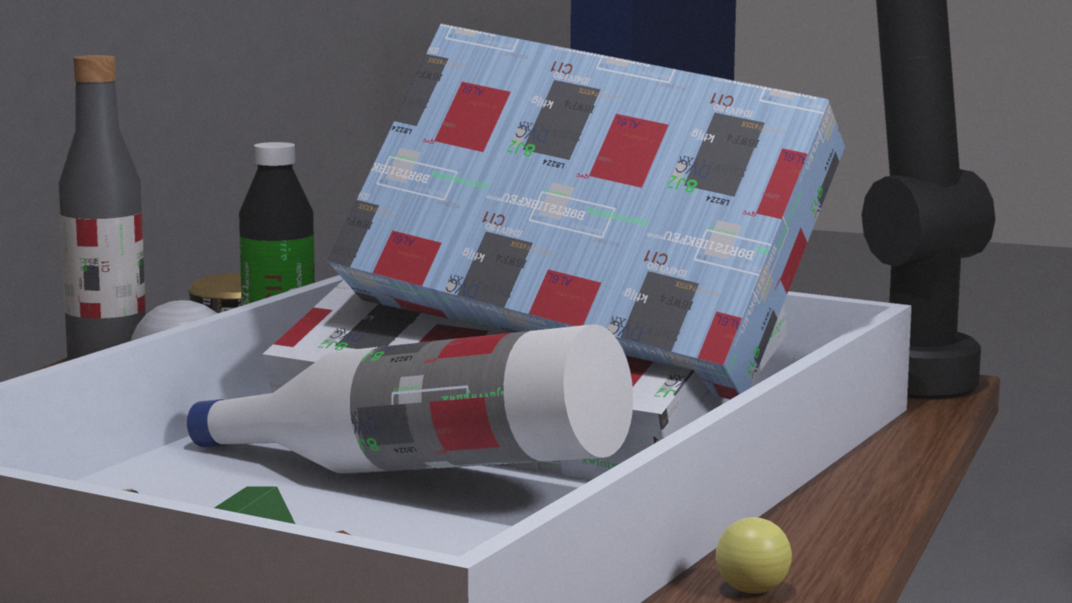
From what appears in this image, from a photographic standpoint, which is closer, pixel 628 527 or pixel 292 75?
pixel 628 527

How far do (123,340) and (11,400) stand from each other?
0.333m

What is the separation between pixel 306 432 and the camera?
1219mm

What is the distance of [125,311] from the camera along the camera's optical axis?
1.513m

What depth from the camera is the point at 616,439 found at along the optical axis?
116.1 cm

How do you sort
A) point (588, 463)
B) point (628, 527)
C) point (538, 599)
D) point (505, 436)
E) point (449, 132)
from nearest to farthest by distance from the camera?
point (538, 599)
point (628, 527)
point (505, 436)
point (588, 463)
point (449, 132)

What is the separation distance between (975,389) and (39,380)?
26.45 inches

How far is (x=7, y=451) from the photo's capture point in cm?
118.7

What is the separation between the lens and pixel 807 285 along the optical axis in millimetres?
5171

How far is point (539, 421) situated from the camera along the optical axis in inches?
44.54

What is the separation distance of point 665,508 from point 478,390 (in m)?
0.142

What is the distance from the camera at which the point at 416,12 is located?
16.347 feet

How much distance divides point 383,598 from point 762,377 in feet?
1.947

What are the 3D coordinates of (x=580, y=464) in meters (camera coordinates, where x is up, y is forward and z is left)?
(-0.101, 1.245, -0.028)

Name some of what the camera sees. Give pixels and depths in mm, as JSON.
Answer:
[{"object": "box", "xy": [593, 201], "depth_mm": 1280}]

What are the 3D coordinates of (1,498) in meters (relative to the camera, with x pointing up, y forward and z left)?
(-0.099, 1.020, 0.270)

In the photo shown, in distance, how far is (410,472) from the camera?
1.261 meters

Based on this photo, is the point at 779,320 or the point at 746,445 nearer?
the point at 746,445
